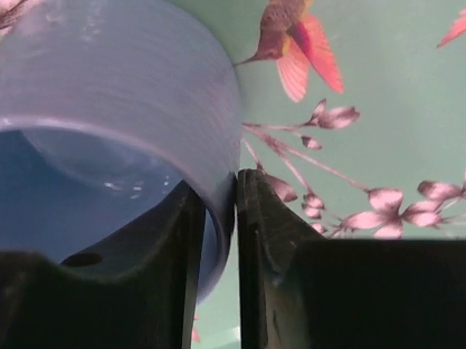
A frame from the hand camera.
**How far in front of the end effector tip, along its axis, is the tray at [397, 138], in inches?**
2 in

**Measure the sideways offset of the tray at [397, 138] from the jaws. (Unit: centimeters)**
right: 8 cm

